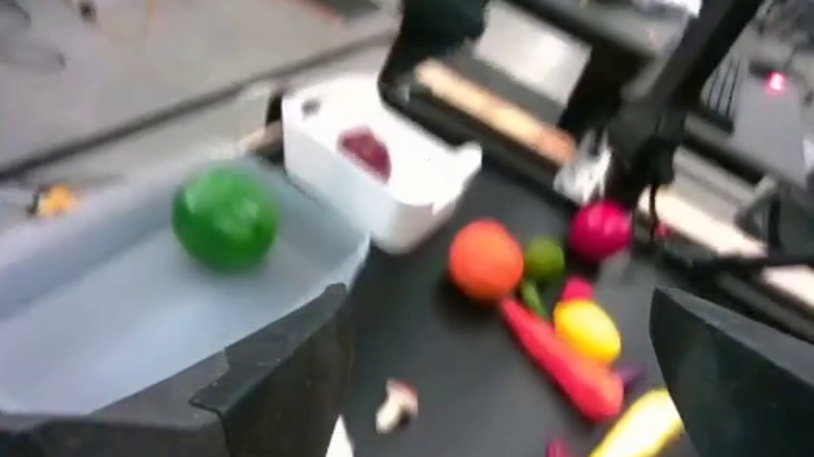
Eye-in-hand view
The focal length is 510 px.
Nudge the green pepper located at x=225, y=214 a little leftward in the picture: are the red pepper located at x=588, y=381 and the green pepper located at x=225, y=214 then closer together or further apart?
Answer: further apart
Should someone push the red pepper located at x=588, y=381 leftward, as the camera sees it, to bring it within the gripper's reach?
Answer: yes
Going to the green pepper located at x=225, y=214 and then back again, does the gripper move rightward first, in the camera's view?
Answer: no
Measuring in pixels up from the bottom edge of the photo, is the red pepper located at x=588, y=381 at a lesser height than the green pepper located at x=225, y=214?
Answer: yes
